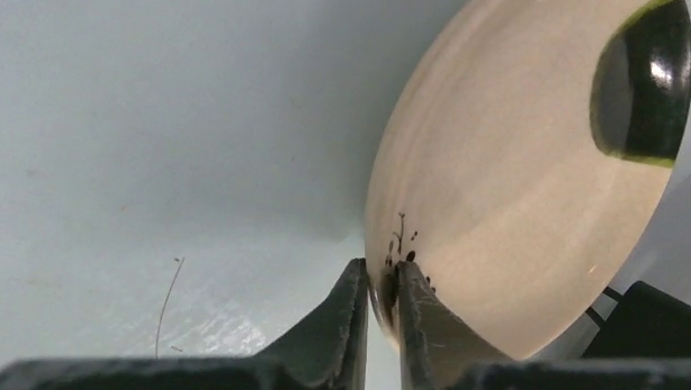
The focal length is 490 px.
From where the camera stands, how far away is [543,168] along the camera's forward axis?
175 mm

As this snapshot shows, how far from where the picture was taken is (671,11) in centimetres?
16.5

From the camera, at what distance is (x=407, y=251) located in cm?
15.6

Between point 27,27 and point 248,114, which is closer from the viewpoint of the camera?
point 27,27

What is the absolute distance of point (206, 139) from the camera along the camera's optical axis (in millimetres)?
124

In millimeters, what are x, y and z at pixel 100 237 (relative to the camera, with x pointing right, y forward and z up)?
(-58, 121, -10)

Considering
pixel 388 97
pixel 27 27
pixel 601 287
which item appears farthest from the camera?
pixel 601 287

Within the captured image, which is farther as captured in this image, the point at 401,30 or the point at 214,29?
the point at 401,30

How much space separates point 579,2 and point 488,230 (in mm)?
82

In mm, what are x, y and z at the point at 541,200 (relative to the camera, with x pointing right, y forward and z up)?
(76, 181, -2)

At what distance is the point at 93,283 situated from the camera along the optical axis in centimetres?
12.5

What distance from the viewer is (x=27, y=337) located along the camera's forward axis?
4.81 inches

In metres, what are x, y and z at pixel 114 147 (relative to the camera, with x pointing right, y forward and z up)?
(-0.052, 0.115, 0.011)

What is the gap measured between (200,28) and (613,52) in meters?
0.140

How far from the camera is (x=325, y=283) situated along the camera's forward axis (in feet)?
0.518

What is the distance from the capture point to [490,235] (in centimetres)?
17.4

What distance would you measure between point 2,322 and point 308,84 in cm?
9.2

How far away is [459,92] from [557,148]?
0.055 meters

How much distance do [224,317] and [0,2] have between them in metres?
0.091

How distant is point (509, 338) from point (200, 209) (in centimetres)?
13.1

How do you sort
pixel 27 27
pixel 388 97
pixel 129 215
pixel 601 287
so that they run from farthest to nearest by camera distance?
pixel 601 287, pixel 388 97, pixel 129 215, pixel 27 27

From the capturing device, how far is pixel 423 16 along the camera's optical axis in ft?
0.451

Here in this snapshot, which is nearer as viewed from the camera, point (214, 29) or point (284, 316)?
point (214, 29)
